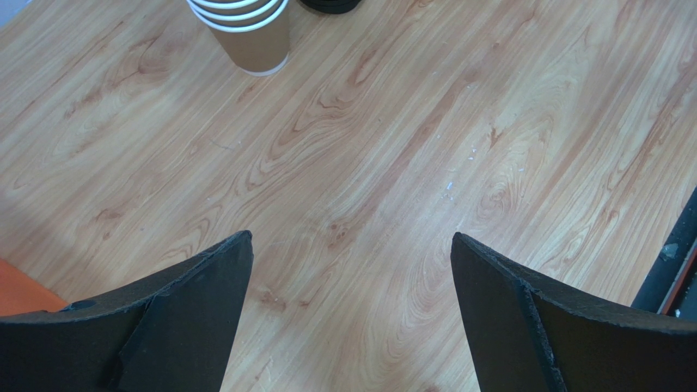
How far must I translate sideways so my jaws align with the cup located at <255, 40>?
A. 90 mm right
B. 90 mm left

B. 90 mm left

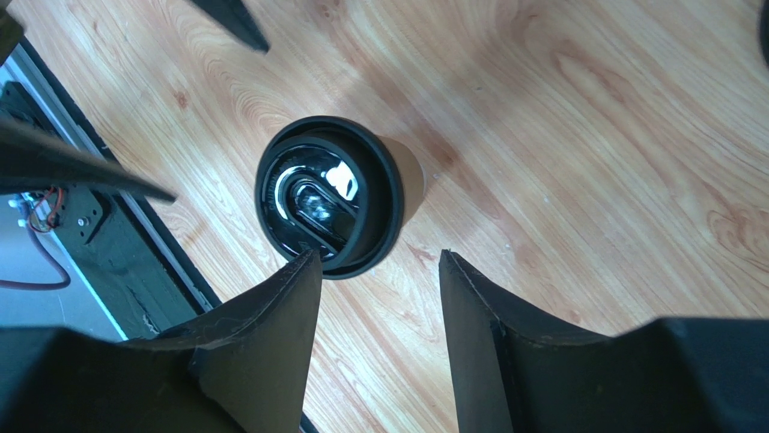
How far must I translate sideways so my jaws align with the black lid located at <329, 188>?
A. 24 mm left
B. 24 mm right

A. 24 mm left

